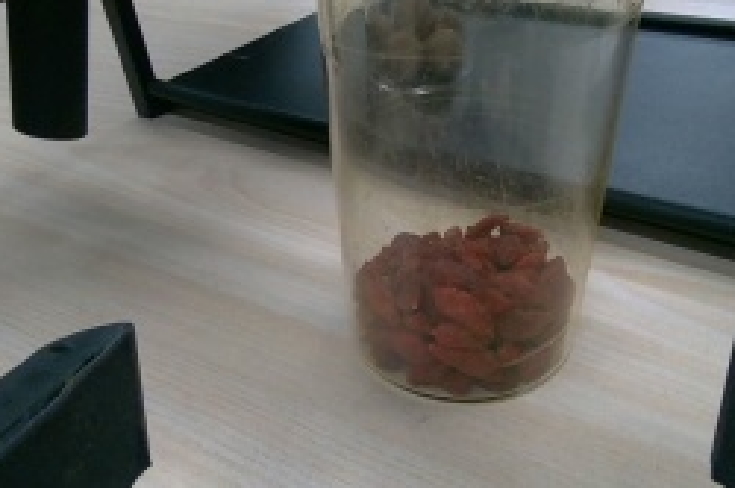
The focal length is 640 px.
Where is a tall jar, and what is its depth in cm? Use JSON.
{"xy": [480, 39], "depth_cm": 11.4}
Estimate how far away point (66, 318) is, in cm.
20.1
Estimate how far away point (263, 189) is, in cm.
25.8
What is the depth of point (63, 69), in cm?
20.9
